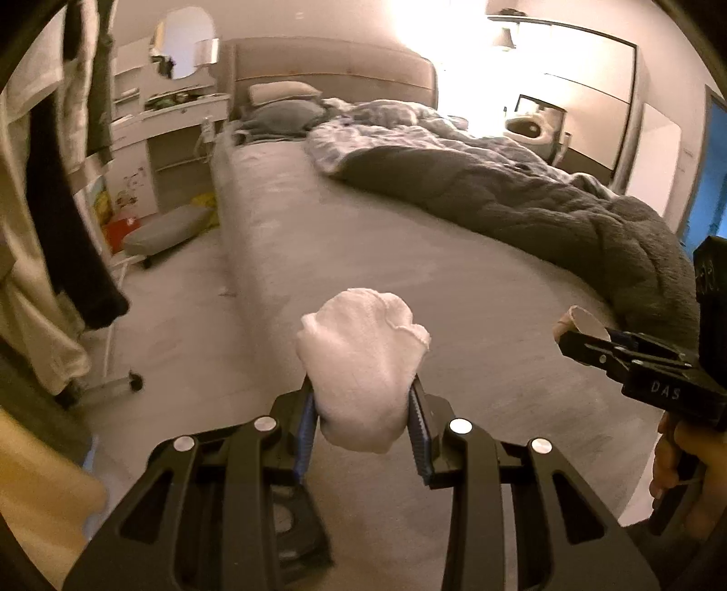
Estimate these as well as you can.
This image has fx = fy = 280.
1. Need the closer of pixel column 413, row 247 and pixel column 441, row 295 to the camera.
That's pixel column 441, row 295.
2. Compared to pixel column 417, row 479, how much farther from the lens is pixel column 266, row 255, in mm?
Close to 212 mm.
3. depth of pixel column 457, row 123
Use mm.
It's about 1479 mm away.
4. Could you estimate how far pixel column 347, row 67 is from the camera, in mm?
Somewhere near 1317 mm.
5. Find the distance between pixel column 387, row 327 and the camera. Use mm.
Looks like 118 mm.
